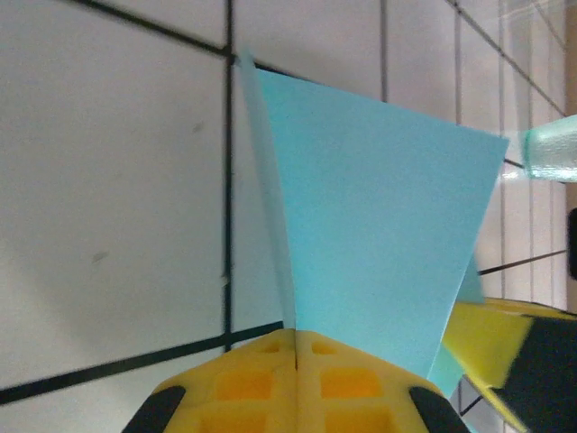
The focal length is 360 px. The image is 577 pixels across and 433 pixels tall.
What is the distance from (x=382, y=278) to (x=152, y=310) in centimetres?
8.3

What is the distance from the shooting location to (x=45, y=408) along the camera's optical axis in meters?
0.088

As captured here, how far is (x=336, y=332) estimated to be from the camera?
13.4 cm

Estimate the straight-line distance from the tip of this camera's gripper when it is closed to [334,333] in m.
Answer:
0.044

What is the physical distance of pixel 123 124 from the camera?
10.2 cm

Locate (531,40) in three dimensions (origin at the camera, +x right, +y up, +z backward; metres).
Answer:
(0.280, 0.205, -0.405)

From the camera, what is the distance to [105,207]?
0.322 feet

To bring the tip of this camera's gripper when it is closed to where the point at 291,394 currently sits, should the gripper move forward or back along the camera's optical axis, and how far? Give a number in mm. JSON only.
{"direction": "back", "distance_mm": 32}

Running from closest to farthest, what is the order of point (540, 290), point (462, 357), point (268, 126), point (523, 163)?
point (268, 126) → point (462, 357) → point (523, 163) → point (540, 290)

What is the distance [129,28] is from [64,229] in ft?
0.198

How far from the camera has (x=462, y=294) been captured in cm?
16.6

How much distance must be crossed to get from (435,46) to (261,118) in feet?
0.559

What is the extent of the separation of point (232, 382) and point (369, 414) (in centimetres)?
2.8

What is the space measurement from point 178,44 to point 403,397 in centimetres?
11.5

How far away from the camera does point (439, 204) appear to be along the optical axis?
0.460ft

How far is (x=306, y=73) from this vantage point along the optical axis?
15.3cm

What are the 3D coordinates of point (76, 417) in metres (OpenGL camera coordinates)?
(-0.055, -0.052, -0.093)

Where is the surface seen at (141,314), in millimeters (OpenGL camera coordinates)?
(-43, -28, -104)

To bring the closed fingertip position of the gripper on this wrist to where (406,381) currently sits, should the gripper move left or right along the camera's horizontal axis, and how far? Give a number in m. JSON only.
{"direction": "right", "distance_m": 0.021}

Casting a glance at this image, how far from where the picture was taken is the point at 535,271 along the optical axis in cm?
40.4

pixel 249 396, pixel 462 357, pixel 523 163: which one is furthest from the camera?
pixel 523 163

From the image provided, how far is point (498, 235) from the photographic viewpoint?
31.8 centimetres

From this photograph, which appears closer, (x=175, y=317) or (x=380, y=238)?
(x=175, y=317)

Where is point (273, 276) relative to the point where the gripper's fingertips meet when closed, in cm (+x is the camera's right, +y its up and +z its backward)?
(-0.7, 1.2, -4.6)

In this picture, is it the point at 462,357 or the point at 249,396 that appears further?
the point at 462,357

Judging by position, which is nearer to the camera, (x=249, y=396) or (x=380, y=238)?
(x=249, y=396)

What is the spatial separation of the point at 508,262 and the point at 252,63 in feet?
1.048
